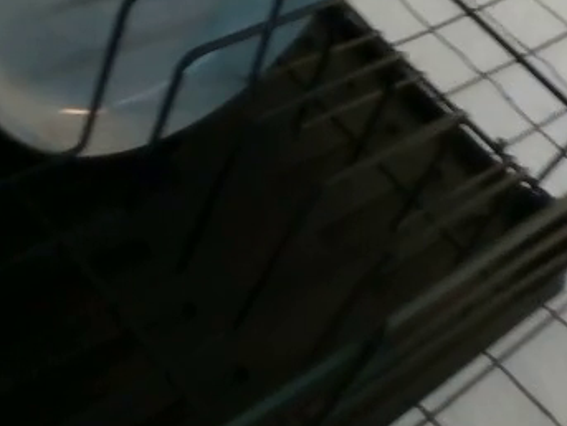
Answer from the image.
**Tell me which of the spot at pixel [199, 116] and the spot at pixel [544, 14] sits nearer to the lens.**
The spot at pixel [199, 116]

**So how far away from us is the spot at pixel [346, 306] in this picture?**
389 millimeters

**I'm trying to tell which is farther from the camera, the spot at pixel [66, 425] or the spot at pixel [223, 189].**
The spot at pixel [223, 189]

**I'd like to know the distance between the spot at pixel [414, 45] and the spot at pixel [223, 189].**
170 millimeters

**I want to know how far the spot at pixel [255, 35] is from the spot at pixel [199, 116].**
41 millimeters

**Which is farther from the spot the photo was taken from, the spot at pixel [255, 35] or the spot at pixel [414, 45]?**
The spot at pixel [414, 45]

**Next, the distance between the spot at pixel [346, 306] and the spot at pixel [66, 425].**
120 millimeters

